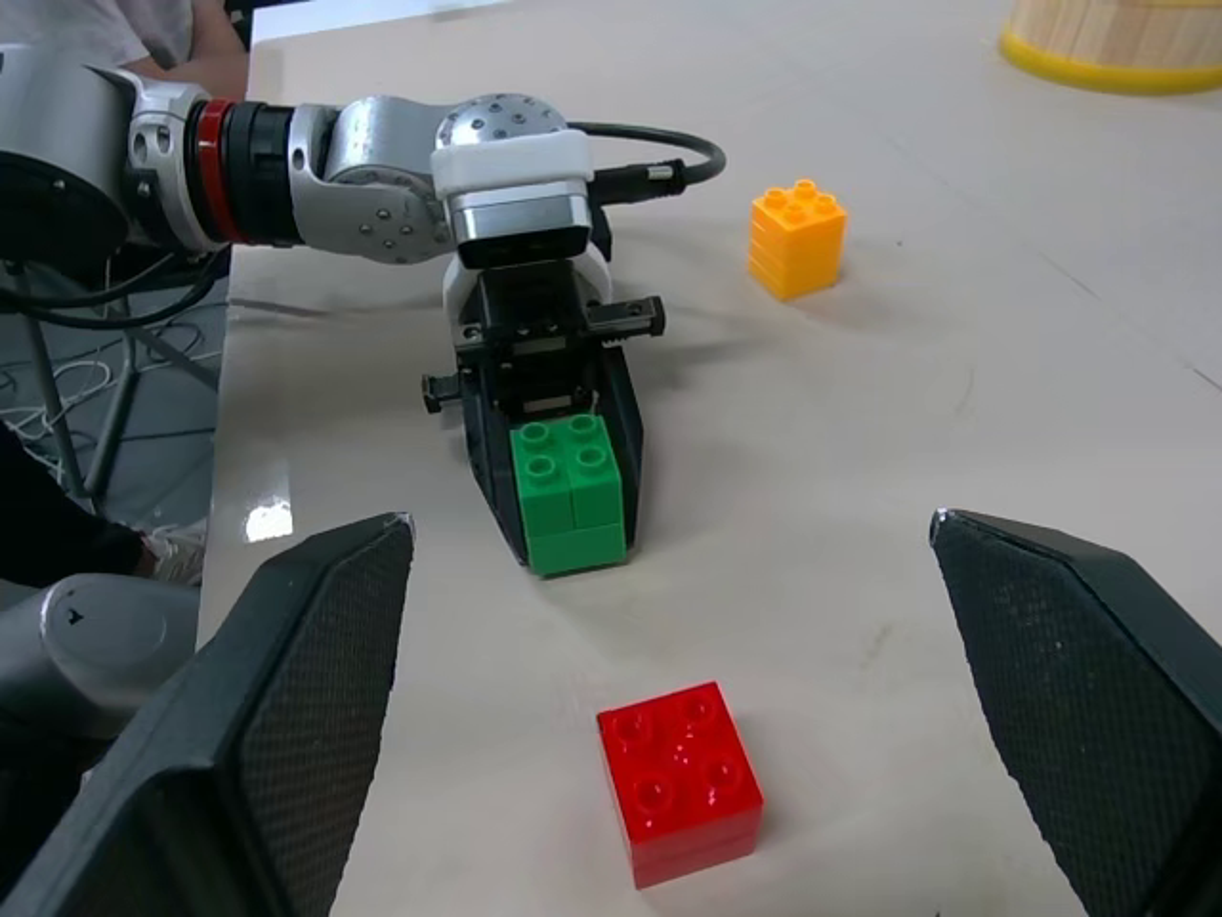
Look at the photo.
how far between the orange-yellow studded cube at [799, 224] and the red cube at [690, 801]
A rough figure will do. 24 centimeters
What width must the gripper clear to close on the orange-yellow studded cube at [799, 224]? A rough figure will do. 4 centimeters
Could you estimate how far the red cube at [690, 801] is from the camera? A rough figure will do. 17 centimeters
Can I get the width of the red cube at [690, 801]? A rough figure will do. 3 centimeters
